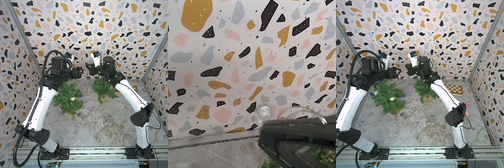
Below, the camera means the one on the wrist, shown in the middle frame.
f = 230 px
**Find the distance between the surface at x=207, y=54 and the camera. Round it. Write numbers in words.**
Forty-nine centimetres

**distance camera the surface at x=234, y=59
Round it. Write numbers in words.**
Fifty-three centimetres

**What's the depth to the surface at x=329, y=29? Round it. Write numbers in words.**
Sixty-two centimetres

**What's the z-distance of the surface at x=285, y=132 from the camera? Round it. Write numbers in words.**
Thirteen centimetres

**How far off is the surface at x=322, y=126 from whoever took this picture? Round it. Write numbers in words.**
Thirteen centimetres

